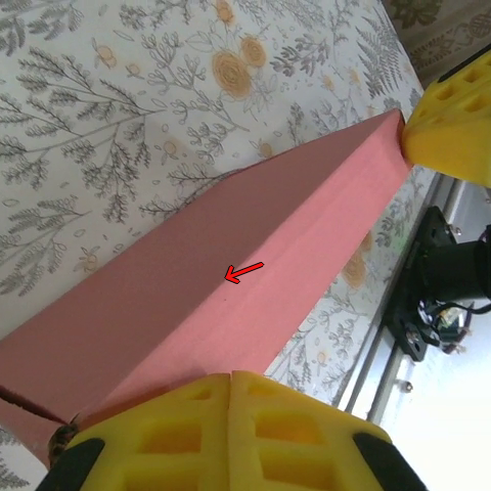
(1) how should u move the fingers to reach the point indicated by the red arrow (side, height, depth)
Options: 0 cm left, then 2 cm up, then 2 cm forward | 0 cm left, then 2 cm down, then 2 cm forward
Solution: 0 cm left, then 2 cm up, then 2 cm forward
